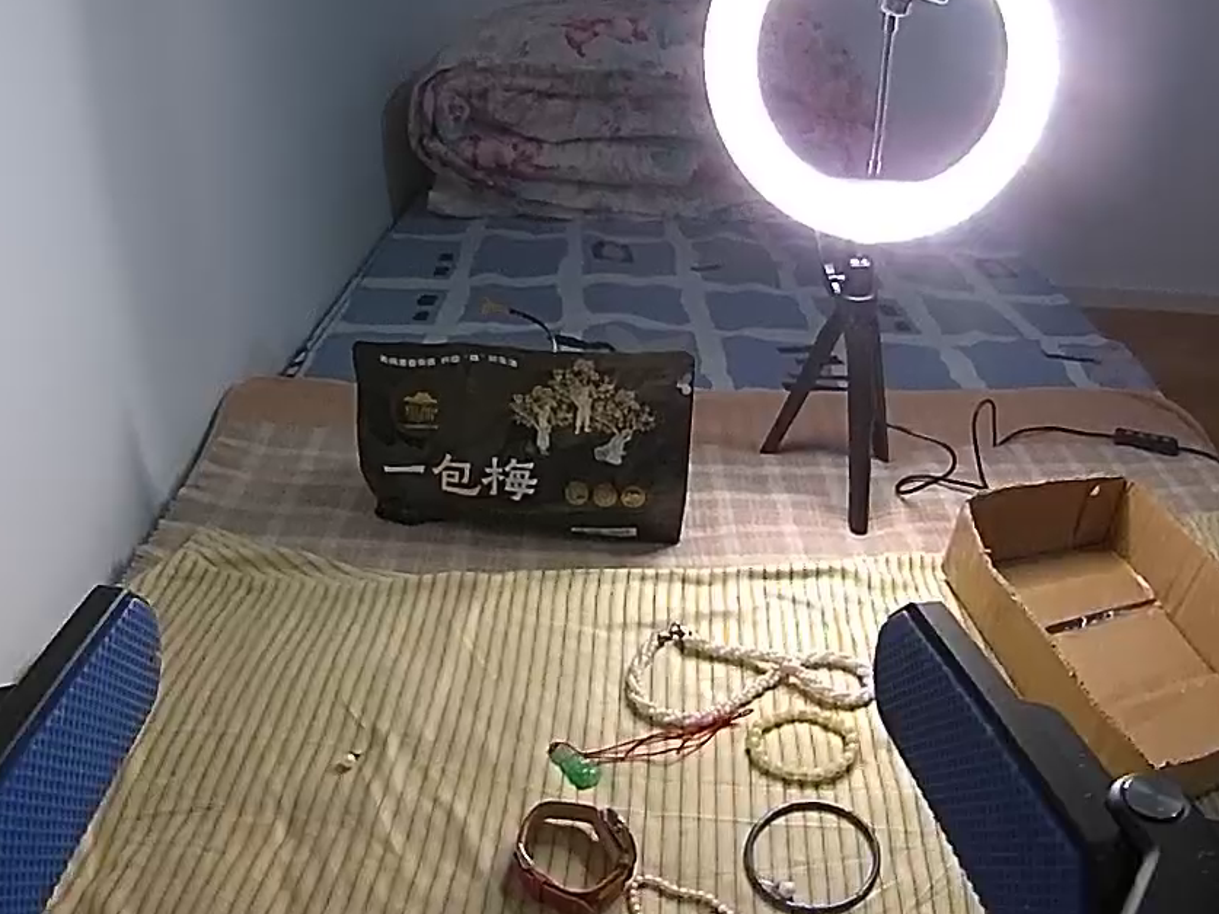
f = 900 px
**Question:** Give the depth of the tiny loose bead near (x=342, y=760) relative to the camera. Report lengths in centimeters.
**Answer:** Approximately 45.0 centimeters.

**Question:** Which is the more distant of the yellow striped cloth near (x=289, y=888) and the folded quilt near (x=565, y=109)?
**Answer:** I think the folded quilt.

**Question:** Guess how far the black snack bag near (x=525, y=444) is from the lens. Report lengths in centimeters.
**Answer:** Its depth is about 62.6 centimeters.

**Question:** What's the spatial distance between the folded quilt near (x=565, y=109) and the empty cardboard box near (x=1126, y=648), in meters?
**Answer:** I'd say 1.079 meters.

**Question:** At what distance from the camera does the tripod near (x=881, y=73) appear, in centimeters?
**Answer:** The tripod near (x=881, y=73) sits about 55.4 centimeters away.

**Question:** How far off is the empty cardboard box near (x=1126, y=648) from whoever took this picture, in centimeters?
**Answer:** That's 47.4 centimeters.

